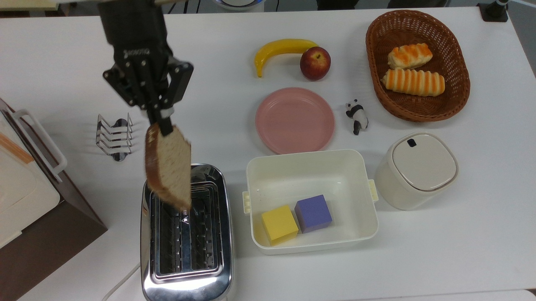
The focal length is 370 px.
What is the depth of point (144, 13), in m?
0.435
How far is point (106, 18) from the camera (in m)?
0.437
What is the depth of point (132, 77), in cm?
47.9
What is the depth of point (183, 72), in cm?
46.0
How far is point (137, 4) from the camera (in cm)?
42.9
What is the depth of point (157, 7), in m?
0.452
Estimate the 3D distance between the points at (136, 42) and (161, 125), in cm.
11.4
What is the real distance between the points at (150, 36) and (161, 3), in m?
0.046
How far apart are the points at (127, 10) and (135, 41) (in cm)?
3.5
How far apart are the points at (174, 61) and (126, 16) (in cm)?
7.3
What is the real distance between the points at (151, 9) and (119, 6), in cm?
3.5
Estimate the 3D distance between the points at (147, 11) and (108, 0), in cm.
4.5
